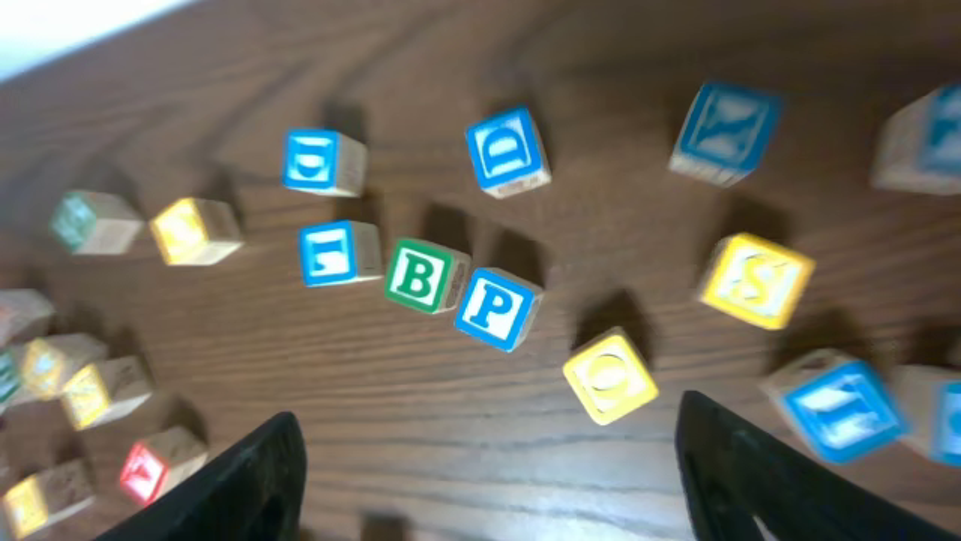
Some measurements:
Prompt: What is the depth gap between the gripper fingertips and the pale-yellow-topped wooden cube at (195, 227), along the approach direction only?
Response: 18.4 centimetres.

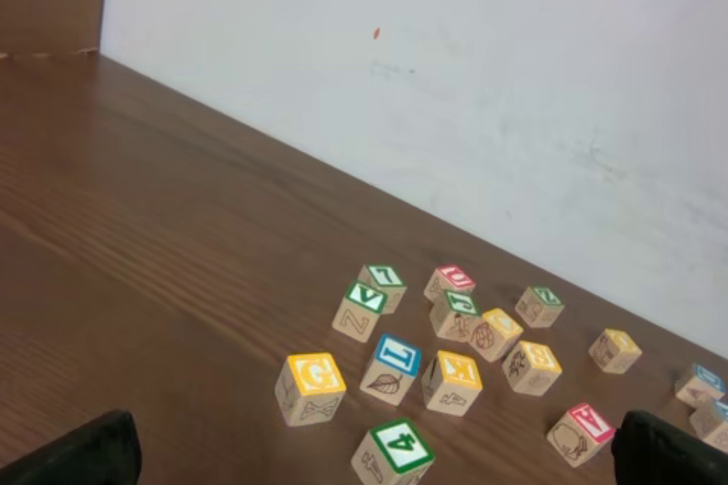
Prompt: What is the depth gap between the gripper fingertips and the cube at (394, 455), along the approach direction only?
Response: 12.3 centimetres.

